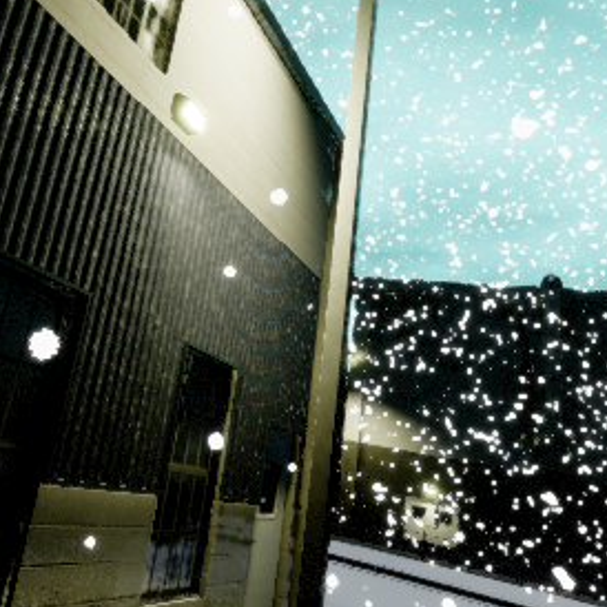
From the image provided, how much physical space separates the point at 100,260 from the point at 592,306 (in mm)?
45899

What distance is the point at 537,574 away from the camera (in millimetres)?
38710

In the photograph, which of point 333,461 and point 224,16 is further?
point 224,16

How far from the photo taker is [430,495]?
158ft

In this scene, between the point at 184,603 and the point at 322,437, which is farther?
the point at 184,603

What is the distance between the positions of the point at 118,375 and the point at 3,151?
2546 mm

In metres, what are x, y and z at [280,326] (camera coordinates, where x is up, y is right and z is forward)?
(-0.28, -0.38, 10.65)

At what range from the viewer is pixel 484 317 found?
4968 centimetres

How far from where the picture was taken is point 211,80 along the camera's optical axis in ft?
26.4

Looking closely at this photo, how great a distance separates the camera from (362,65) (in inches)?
302

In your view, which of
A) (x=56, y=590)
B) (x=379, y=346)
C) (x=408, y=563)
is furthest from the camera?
(x=379, y=346)

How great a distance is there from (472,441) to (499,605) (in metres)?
24.1

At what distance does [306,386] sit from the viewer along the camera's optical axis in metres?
11.9

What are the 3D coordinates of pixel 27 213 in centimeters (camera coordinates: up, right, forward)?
(68, -213, 522)

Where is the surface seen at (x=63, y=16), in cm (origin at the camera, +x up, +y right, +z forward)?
(237, -198, 536)

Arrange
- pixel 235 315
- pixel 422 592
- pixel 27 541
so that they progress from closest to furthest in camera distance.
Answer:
pixel 27 541 → pixel 235 315 → pixel 422 592

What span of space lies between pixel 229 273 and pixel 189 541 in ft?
10.3

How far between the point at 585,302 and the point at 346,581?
99.6 feet

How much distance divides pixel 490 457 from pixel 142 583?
42597 millimetres

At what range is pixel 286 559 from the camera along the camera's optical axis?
1137cm

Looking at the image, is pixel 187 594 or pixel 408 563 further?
pixel 408 563

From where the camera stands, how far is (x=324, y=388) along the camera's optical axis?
274 inches

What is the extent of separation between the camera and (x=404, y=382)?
50.2m
